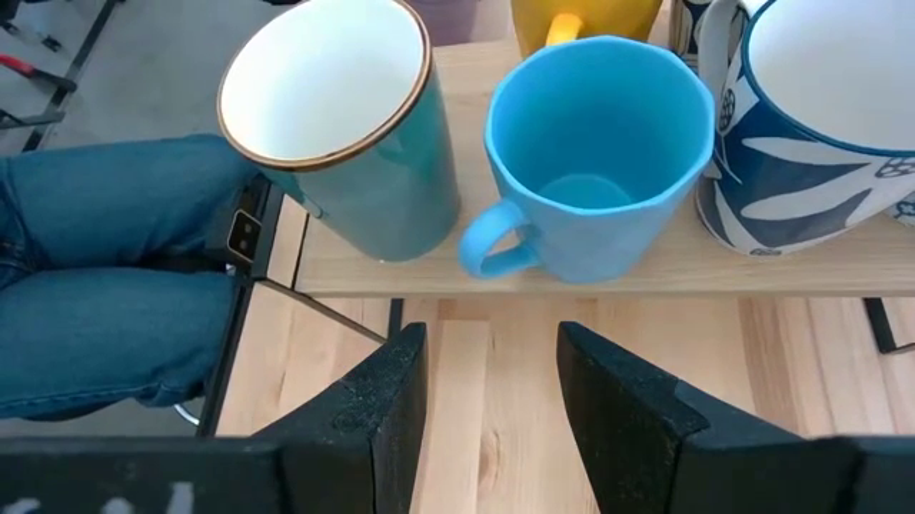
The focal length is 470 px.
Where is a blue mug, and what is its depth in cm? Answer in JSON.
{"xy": [601, 157], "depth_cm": 26.8}
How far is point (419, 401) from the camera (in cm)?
9.0
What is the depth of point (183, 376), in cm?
59.7
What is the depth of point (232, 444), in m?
0.035
